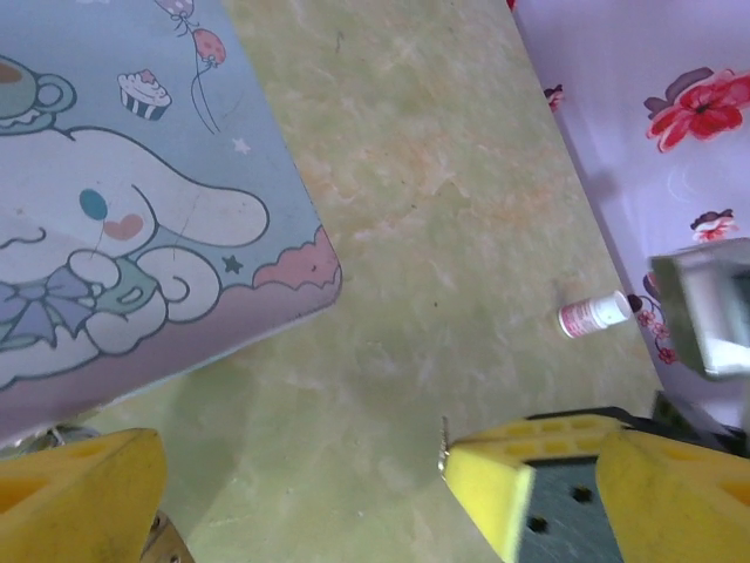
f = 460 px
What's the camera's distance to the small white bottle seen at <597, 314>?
382 millimeters
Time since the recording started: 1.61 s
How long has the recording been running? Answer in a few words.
1.61 s
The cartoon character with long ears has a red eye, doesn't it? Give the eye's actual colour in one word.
Blue
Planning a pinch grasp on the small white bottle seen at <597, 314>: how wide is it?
27 millimeters
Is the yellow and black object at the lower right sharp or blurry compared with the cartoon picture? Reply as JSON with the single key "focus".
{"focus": "blurry"}
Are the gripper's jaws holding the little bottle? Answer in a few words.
No, it lies apart from them.
